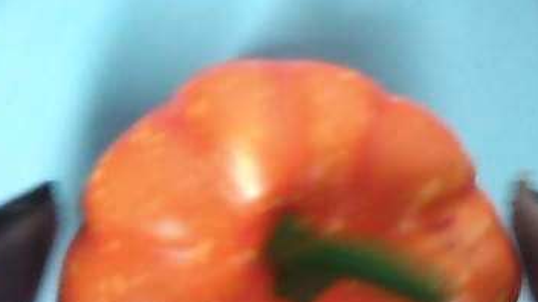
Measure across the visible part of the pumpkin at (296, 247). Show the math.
Physical span ≈ 7.0 cm
Edge pixels: (71, 247), (512, 247)
Apparent span = 512 - 71 = 441 px
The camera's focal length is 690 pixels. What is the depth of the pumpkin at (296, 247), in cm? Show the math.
Depth = focal length × physical span / apparent span = 690 × 7.0 / 441 = 11.0 cm
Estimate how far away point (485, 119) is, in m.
0.164
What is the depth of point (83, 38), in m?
0.162
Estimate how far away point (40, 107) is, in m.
0.160
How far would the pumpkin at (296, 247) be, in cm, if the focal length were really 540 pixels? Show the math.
Depth = focal length × physical span / apparent span = 540 × 7.0 / 441 = 8.6 cm
